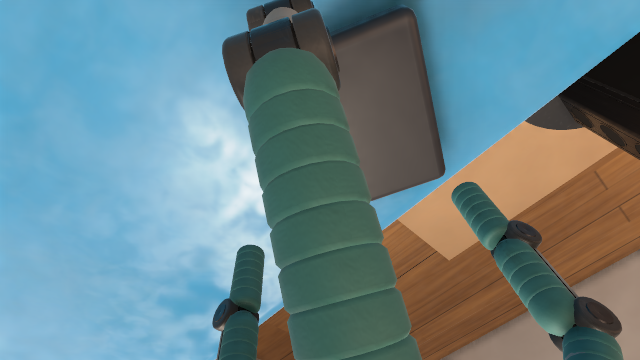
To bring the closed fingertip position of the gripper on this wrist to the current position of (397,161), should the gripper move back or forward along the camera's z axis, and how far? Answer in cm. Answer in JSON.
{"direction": "forward", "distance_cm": 8.0}

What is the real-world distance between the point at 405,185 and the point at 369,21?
12.2 centimetres

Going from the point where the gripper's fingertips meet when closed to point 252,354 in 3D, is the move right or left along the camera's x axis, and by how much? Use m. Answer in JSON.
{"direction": "left", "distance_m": 0.038}

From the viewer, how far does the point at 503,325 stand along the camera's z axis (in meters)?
1.700

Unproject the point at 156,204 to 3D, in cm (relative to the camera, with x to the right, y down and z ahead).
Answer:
(-13.7, 2.0, 29.1)

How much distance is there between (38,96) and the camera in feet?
0.771

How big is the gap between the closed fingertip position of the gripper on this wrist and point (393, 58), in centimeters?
8.8

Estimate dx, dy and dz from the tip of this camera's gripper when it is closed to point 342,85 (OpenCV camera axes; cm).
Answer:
(0.5, -5.6, 4.5)

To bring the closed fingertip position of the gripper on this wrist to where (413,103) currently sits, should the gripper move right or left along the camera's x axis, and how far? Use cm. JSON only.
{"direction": "right", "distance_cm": 5.3}

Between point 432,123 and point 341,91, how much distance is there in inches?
2.72

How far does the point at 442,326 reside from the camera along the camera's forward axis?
65.87 inches

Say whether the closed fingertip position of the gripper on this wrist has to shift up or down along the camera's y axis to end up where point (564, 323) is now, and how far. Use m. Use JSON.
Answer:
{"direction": "down", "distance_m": 0.053}

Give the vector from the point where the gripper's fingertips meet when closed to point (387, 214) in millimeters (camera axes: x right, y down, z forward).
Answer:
(52, 35, 140)

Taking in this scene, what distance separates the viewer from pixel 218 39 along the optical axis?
224mm

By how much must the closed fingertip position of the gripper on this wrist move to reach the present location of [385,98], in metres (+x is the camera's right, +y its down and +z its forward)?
(0.034, -0.050, 0.052)

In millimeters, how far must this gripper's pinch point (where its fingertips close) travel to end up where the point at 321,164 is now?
129

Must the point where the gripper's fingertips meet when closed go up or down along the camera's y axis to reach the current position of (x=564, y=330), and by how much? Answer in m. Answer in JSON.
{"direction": "down", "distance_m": 0.056}

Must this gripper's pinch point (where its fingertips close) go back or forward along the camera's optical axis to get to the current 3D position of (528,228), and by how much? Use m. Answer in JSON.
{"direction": "back", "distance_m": 0.021}

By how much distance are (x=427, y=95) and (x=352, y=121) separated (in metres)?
0.052

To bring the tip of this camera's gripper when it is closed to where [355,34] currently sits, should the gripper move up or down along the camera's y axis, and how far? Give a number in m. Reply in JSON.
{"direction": "up", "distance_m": 0.082}
